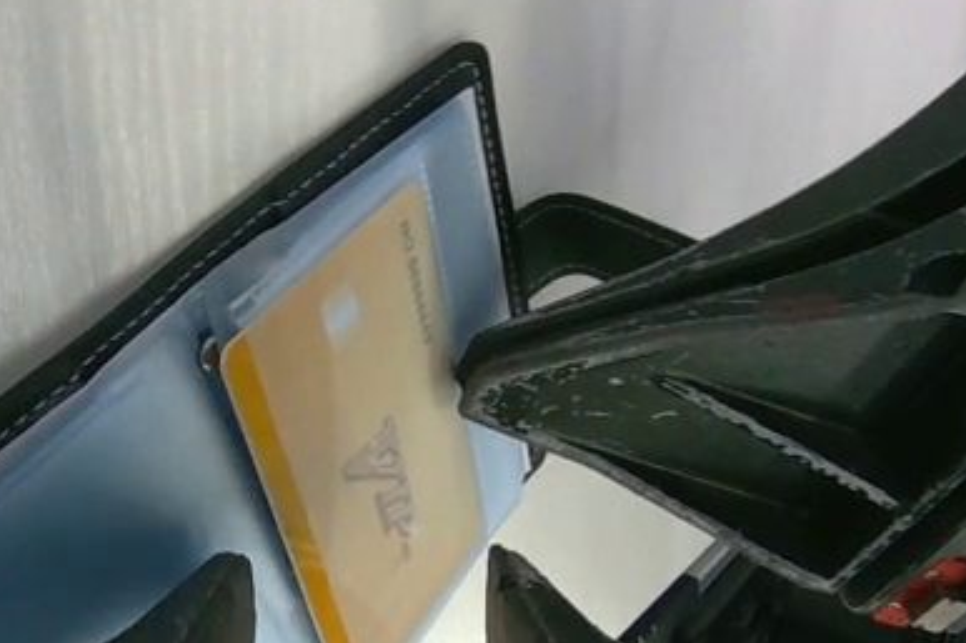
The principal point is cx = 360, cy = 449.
**Question:** How would the fingertips need to move, in meters along the camera axes x right, y forward, z up, to reach the orange-yellow credit card? Give x, y, z.
**Answer:** (-0.004, 0.012, 0.031)

